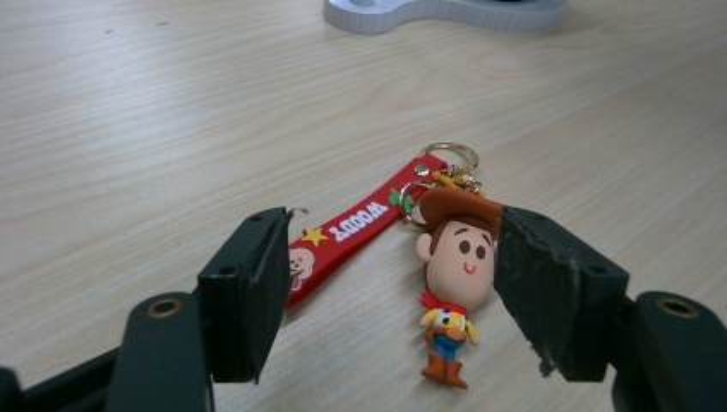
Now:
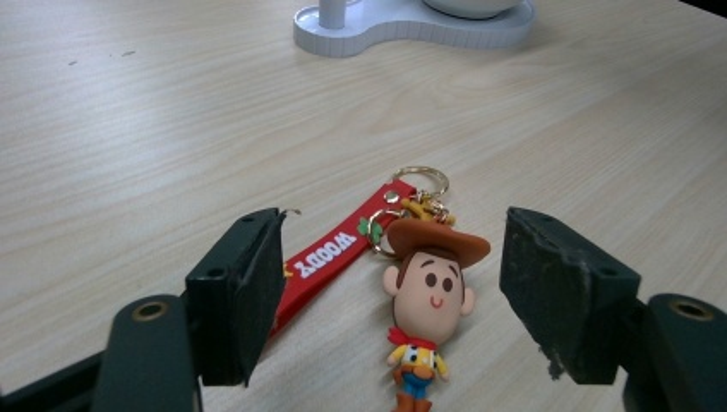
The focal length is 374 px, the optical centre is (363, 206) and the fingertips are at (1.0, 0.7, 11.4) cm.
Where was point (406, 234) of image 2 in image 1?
[440, 203]
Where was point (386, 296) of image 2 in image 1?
[418, 262]
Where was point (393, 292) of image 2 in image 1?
[426, 258]
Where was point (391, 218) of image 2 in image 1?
[422, 190]
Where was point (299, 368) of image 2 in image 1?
[332, 326]
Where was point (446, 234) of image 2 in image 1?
[480, 203]
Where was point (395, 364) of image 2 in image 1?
[427, 326]
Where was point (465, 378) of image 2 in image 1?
[493, 344]
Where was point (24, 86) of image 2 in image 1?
[62, 52]
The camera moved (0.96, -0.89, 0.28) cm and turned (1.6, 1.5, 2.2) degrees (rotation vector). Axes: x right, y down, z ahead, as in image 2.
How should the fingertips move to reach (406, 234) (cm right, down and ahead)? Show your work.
Same point in image 1: (440, 203)
Lens distortion: small
Without the rotation = (440, 203) rotated by (-1.6, -1.5, -2.2) degrees = (430, 211)
Parallax in x = 430 - 406 = 24 px
Pixels from centre = 430 - 363 = 67 px
Depth = (focal length · move right - pixels from centre · move ahead) / parallax = (374 · 0.96 - 67 · 0.28) / 24 = (359.04 - 18.76) / 24 = 340.28 / 24 = 14.2 cm
Right of the camera = (x - centre x) · depth / focal length = (406 - 363) · 14.2 / 374 = 1.6 cm
Down from the camera = (y - centre y) · depth / focal length = (234 - 206) · 14.2 / 374 = 1.1 cm
Offset = (right, down, depth) - fingertips = (1.6, 1.1, 14.2) - (1.0, 0.7, 11.4) = (0.6, 0.4, 2.8) cm
Is that point where the fingertips would close? no
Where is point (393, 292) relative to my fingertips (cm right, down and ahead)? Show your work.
Same point in image 1: (426, 258)
Lens distortion: small
Without the rotation = (426, 258) rotated by (-1.6, -1.5, -2.2) degrees = (418, 266)
Parallax in y = 266 - 292 = -26 px
Pixels from centre = 266 - 206 = 60 px
Depth = (focal length · move down - pixels from centre · move ahead) / parallax = (374 · (-0.89) - 60 · 0.28) / (-26) = (-332.86 - 16.8) / (-26) = -349.66 / (-26) = 13.4 cm
Right of the camera = (x - centre x) · depth / focal length = (393 - 363) · 13.4 / 374 = 1.1 cm
Down from the camera = (y - centre y) · depth / focal length = (292 - 206) · 13.4 / 374 = 3.1 cm
Offset = (right, down, depth) - fingertips = (1.1, 3.1, 13.4) - (1.0, 0.7, 11.4) = (0.1, 2.4, 2.0) cm
Is that point where the fingertips would close? no
